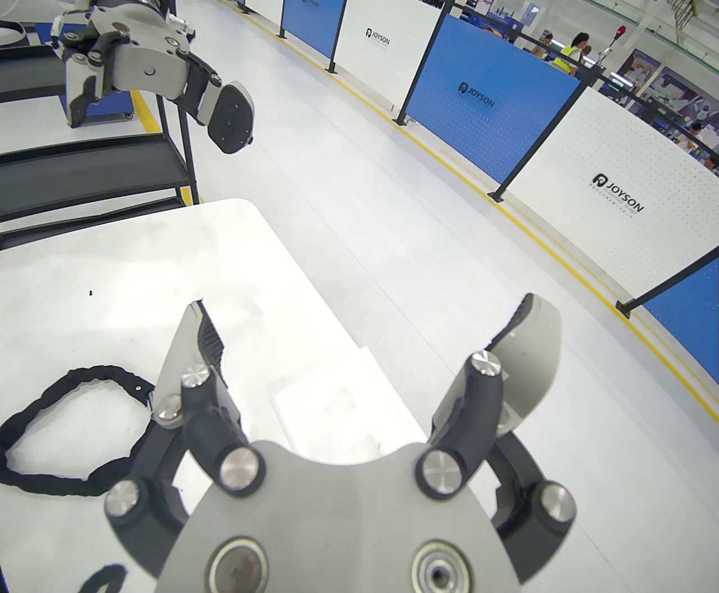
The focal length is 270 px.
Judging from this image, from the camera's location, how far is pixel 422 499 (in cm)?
5.5

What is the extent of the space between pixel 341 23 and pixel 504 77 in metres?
2.002

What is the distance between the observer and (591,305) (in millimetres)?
2044

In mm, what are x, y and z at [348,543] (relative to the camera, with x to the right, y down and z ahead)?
(0, 50, 48)

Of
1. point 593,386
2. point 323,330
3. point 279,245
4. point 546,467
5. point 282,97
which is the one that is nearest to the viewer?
point 323,330

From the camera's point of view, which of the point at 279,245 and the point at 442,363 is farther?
the point at 442,363

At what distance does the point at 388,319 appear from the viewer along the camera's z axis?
139.1cm

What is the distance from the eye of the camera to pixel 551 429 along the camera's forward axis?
1272mm

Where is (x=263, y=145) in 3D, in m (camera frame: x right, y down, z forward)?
(-0.660, -1.031, 2.004)

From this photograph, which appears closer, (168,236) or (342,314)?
(168,236)

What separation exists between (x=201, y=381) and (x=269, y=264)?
561 mm

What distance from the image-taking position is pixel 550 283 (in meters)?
2.035

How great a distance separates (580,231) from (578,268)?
0.354m

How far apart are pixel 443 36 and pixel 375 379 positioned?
120.85 inches

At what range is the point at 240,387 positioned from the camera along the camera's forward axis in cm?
46.3

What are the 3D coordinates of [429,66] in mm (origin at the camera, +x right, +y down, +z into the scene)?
(757, -2059, 2463)

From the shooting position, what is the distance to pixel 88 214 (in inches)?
44.56

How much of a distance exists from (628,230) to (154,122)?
136.39 inches

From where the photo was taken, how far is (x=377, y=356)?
1.247 metres

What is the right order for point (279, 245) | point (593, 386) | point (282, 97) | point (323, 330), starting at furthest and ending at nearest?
point (282, 97), point (593, 386), point (279, 245), point (323, 330)

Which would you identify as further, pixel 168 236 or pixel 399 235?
pixel 399 235

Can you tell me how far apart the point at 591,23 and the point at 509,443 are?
199.20 inches

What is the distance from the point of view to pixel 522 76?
6.602 feet
